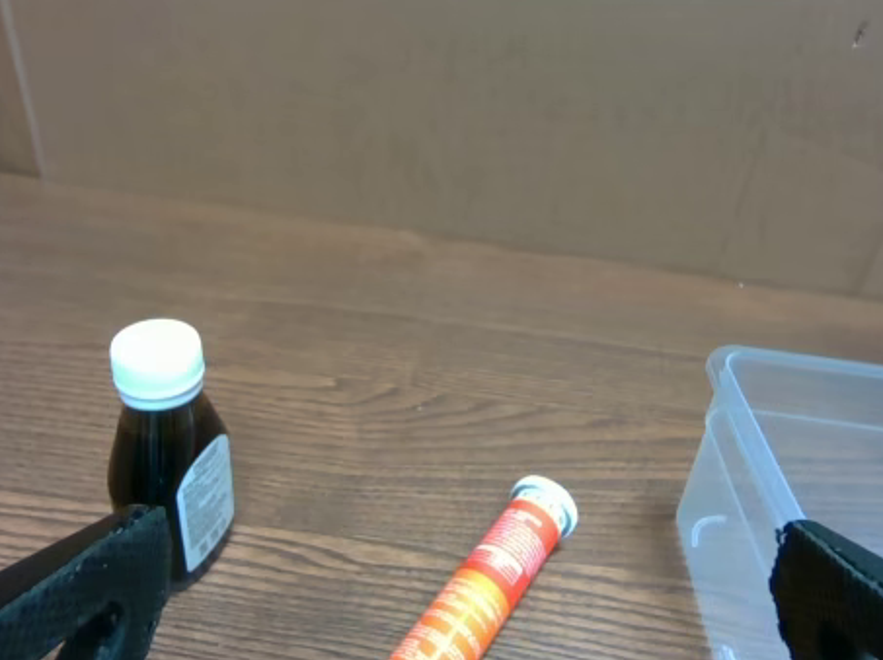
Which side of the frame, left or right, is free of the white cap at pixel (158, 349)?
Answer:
right
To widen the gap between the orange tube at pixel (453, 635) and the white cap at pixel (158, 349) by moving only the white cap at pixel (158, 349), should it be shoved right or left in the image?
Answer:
left
